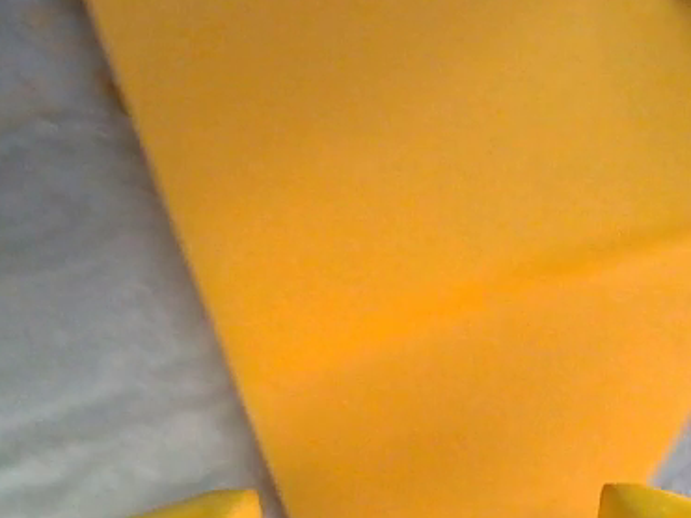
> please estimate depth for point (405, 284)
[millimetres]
It's 114 millimetres away.
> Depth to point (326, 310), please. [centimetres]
I'd say 11.5 centimetres.
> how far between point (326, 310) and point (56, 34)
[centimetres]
Approximately 5.8 centimetres.
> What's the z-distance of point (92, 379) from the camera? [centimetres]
Roughly 11.6 centimetres from the viewpoint.
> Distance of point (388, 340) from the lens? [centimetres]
Approximately 11.6 centimetres.
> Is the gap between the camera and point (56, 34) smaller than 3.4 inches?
no
